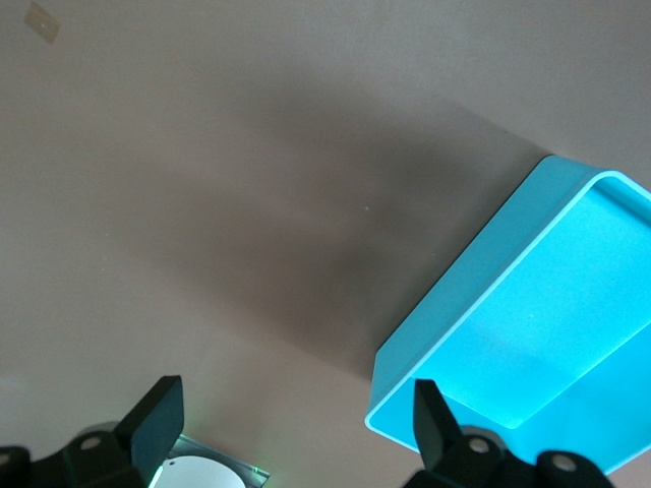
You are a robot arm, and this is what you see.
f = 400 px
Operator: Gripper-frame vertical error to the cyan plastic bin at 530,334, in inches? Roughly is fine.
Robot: The gripper should go 3in down.
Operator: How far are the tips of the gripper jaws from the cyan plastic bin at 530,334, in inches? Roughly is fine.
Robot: About 15in from the cyan plastic bin at 530,334.
